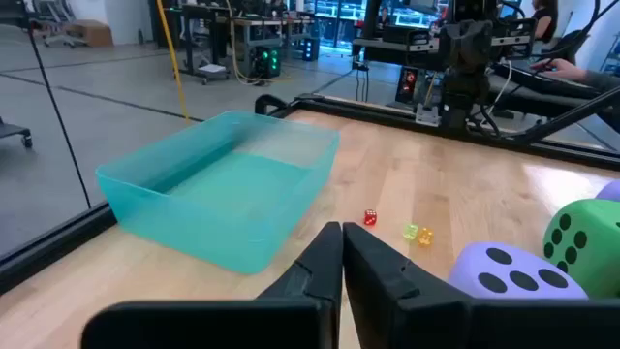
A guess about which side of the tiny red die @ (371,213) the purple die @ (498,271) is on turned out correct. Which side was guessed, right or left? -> right
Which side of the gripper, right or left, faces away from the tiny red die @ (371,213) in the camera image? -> left
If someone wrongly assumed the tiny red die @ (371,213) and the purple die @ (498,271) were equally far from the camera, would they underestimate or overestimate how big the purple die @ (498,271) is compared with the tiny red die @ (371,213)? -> overestimate
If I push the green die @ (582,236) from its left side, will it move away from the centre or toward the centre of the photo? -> away from the centre
